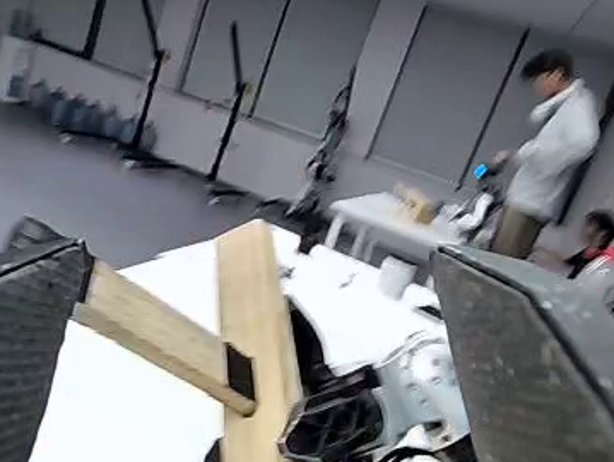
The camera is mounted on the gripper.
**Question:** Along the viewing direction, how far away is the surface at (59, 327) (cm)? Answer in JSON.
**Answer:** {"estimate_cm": 8.6}

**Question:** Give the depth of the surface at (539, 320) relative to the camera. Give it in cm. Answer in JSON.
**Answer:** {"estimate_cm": 6.7}

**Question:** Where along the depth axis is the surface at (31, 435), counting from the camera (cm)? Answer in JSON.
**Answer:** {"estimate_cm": 7.7}

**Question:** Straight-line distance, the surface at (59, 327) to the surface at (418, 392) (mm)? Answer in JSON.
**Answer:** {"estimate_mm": 280}

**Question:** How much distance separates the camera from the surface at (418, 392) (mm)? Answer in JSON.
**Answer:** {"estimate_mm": 329}

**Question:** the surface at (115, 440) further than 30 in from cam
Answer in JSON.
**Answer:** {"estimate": false}

